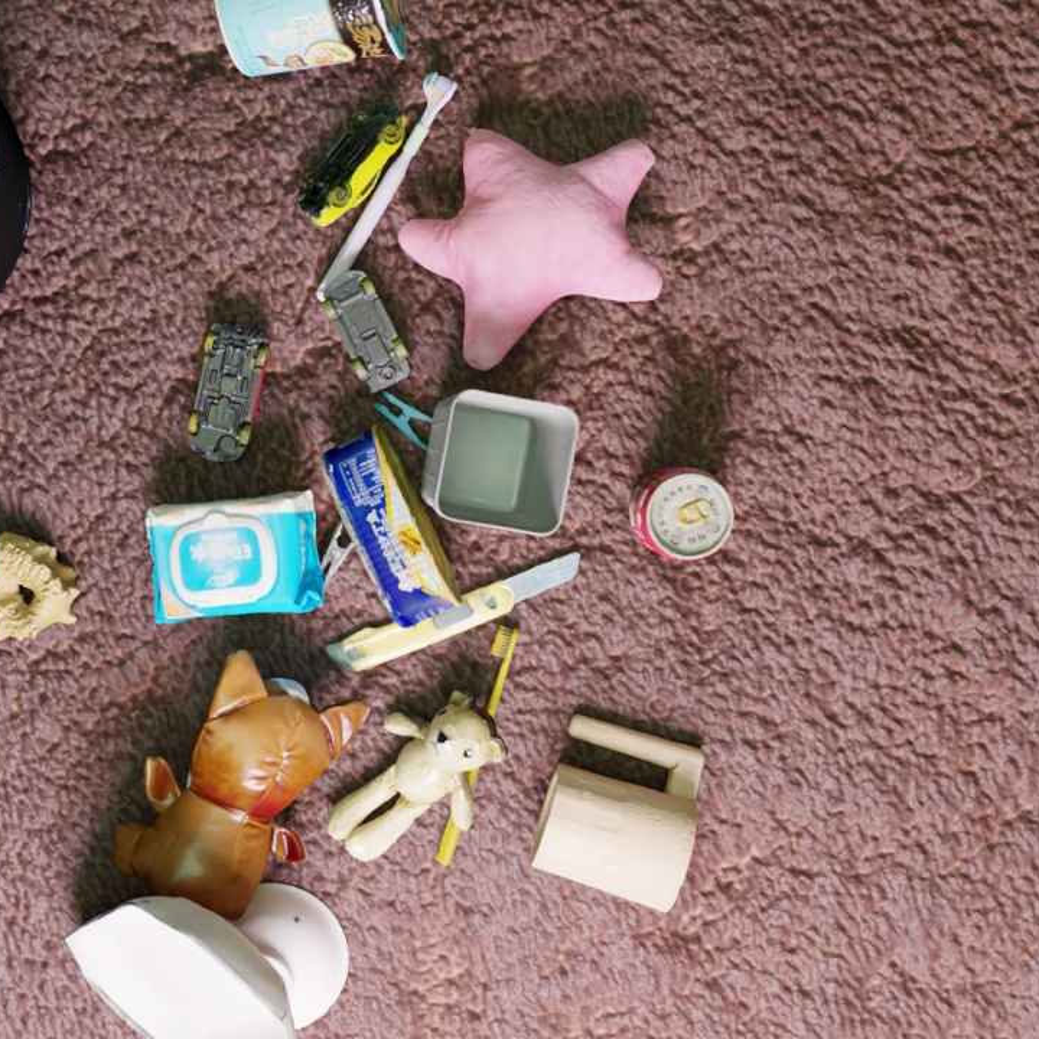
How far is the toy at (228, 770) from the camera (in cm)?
98.4
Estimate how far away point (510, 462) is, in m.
0.904
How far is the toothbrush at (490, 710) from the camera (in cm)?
101.5
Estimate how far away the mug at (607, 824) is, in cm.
98.3
